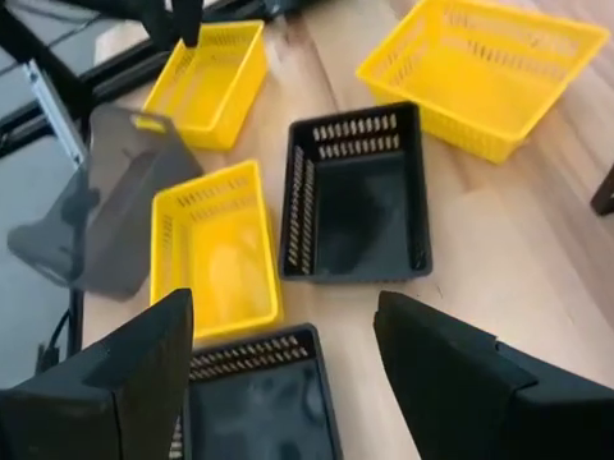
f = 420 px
Estimate the straight-line distance from the gripper tips to the black basket at x=353, y=215.
Options: 8.2 cm | 28.8 cm | 15.4 cm | 53.9 cm
28.8 cm
